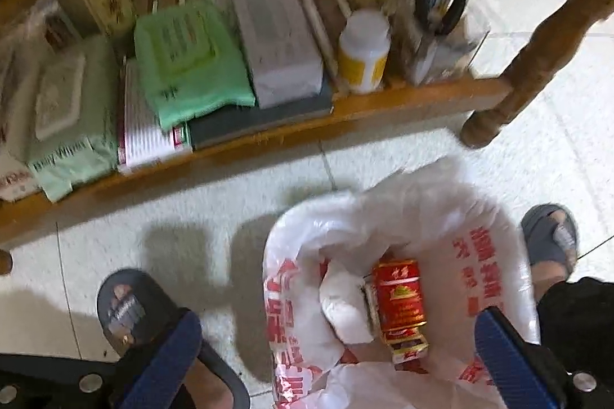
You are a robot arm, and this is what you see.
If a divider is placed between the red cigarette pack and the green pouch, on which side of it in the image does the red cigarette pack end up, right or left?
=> Right.
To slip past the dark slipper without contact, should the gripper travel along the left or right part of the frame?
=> Right.
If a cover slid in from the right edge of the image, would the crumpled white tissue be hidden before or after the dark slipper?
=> Before.
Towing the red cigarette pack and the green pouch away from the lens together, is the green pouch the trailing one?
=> Yes.
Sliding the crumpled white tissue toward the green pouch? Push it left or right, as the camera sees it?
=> Left.
